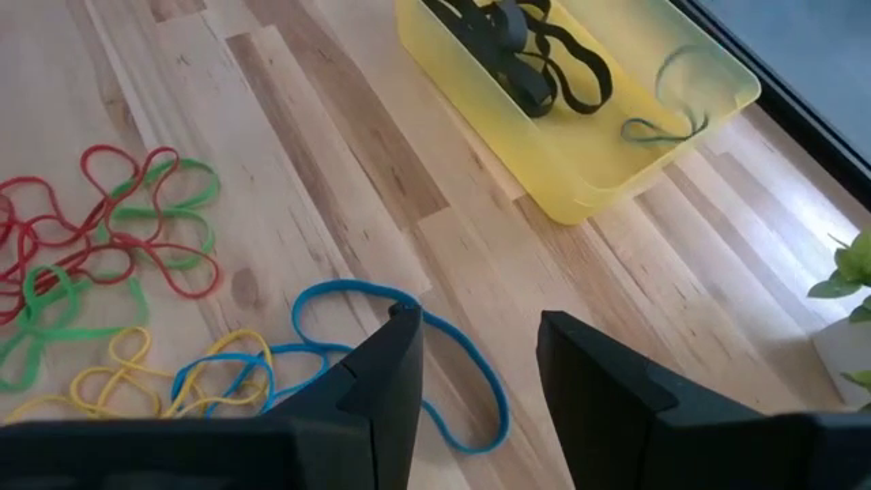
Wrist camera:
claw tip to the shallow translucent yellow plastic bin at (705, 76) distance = 0.370 m
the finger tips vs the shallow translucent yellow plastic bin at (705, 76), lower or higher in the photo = lower
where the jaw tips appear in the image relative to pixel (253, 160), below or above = below
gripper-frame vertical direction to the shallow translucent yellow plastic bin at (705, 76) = up
